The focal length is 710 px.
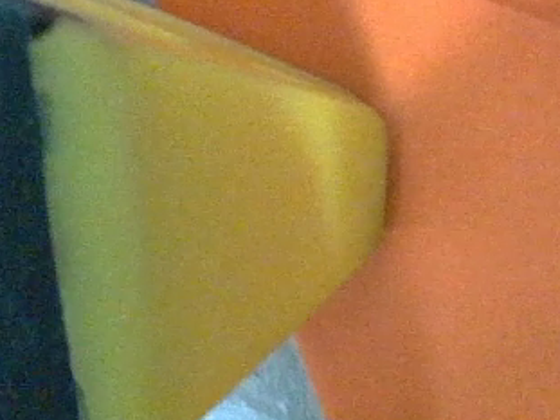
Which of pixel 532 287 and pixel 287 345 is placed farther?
pixel 287 345

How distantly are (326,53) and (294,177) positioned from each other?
0.89 inches

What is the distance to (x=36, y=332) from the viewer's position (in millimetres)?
48

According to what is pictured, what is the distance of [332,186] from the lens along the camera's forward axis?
0.07 meters

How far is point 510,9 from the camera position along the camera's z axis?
0.208 ft

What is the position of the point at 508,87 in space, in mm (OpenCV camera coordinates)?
(21, -11, 65)

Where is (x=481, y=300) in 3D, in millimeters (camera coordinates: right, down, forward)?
(21, 9, 71)

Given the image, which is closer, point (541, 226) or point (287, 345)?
point (541, 226)

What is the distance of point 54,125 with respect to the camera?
0.147ft

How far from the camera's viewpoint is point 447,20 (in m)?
0.07

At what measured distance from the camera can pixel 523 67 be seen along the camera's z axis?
0.06 meters

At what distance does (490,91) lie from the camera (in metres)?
0.07

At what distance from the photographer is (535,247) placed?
0.07 metres

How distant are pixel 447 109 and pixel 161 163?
33 millimetres

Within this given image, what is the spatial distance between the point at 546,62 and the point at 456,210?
17mm

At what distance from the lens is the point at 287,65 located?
0.08 metres

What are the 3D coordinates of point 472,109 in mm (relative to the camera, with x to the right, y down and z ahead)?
(19, -10, 68)

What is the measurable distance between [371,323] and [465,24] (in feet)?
0.11

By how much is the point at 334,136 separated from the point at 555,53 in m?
0.02

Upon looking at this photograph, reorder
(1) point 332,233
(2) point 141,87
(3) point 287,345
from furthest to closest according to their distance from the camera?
1. (3) point 287,345
2. (1) point 332,233
3. (2) point 141,87

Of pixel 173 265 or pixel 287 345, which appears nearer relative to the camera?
pixel 173 265

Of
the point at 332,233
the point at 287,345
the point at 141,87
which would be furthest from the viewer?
the point at 287,345

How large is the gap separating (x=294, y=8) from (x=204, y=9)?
14mm
